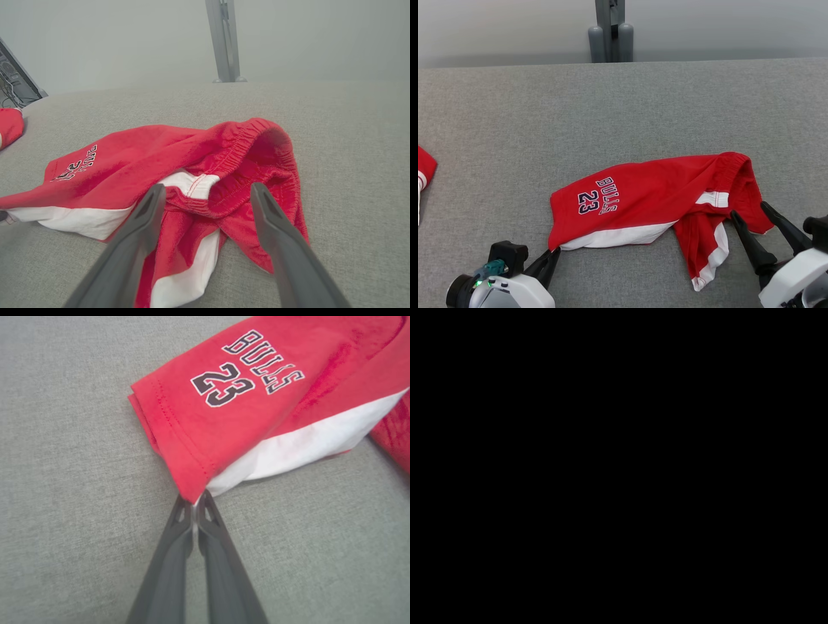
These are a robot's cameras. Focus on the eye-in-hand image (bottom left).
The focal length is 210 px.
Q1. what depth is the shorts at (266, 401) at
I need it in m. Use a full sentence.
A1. Along the camera's viewing axis, the shorts at (266, 401) is 0.128 m out.

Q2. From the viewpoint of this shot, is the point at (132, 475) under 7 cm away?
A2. No

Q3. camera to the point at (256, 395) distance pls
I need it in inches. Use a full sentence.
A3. Looking through the camera, the point at (256, 395) is about 5.1 in away.

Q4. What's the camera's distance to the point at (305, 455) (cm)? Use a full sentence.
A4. Looking through the camera, the point at (305, 455) is about 14.1 cm away.

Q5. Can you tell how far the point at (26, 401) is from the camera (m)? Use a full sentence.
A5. Looking through the camera, the point at (26, 401) is about 0.136 m away.

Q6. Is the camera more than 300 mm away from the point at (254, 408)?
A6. No

